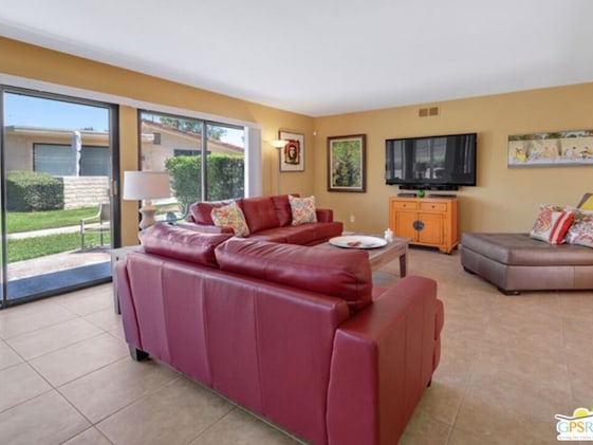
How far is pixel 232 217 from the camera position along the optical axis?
4122 mm

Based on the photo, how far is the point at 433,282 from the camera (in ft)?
5.69

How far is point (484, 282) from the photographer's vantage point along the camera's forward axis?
377cm

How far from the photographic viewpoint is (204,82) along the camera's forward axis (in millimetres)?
4534

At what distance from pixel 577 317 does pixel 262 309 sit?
2833mm

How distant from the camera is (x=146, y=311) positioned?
6.75 feet

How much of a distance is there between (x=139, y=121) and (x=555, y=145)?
533 centimetres

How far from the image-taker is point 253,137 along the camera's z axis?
223 inches

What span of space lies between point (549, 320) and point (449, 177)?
303 centimetres

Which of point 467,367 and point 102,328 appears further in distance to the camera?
point 102,328

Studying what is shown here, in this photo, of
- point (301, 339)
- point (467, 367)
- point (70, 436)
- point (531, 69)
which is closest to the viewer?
point (301, 339)

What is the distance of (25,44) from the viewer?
10.8 ft

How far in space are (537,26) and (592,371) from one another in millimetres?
2657

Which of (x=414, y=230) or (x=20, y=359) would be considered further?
(x=414, y=230)

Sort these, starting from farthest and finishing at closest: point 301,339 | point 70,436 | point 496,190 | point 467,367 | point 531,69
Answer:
point 496,190, point 531,69, point 467,367, point 70,436, point 301,339

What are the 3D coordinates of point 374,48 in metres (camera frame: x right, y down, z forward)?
(0.75, -1.67, 3.33)

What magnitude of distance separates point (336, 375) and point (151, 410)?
1125 mm

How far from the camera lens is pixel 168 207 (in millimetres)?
4667

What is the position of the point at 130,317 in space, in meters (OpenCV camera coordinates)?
(-1.02, 0.59, 2.21)

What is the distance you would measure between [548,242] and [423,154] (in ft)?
8.07

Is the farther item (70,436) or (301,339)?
(70,436)

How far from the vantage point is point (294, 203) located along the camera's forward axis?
5007 millimetres

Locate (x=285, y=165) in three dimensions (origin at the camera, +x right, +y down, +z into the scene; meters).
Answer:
(-0.18, -1.03, 6.34)
